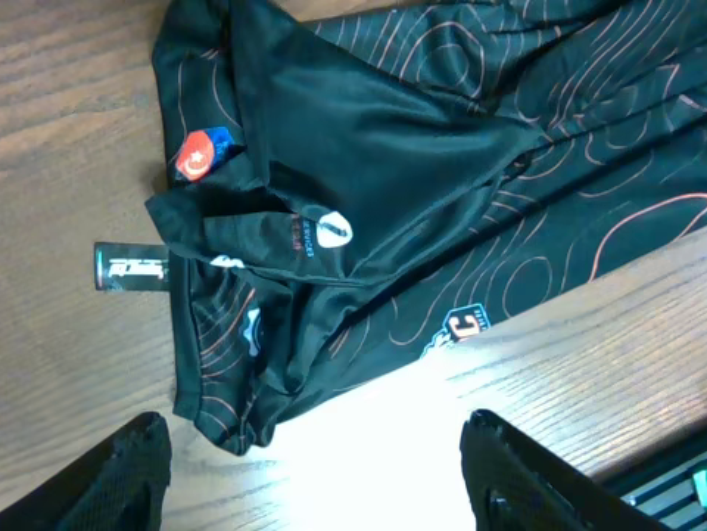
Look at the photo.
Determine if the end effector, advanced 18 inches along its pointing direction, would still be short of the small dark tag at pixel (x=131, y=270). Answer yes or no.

no

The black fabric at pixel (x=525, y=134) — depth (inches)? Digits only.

11.7

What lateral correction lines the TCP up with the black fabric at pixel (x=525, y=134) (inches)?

right by 5.1

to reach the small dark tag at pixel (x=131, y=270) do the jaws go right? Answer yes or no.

no

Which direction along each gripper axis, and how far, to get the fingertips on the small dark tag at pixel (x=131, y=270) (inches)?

left by 4.7, down by 2.6, forward by 8.0

